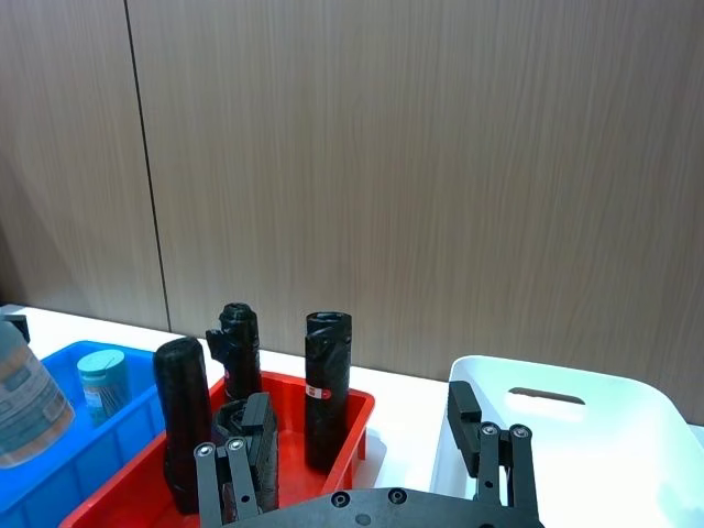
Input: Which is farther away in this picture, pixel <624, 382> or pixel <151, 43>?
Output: pixel <151, 43>
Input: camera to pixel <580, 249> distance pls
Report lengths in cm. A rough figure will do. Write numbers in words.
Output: fifty-one centimetres
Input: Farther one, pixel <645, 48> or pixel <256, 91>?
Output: pixel <256, 91>
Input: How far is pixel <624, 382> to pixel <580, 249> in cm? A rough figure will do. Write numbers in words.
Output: sixteen centimetres
